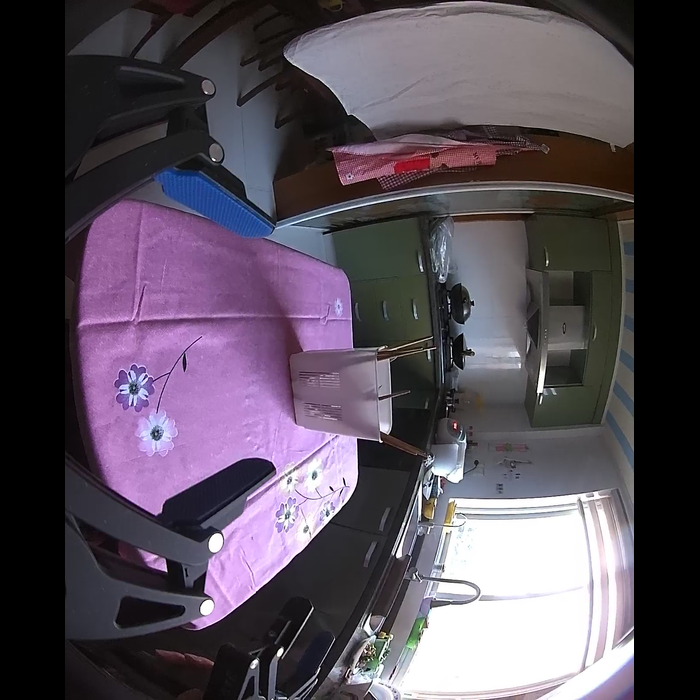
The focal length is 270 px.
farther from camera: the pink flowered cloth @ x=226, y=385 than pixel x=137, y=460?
Yes
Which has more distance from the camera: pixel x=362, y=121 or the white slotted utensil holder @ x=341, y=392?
pixel x=362, y=121
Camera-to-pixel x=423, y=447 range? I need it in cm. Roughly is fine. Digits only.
140
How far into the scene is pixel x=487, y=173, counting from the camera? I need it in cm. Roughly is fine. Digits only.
95
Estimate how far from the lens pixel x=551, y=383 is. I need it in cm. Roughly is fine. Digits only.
178
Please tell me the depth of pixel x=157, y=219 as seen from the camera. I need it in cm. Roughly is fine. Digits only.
23
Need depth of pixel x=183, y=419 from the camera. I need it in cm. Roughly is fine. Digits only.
27
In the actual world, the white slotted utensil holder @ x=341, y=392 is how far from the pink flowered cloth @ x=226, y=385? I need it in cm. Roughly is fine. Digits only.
18
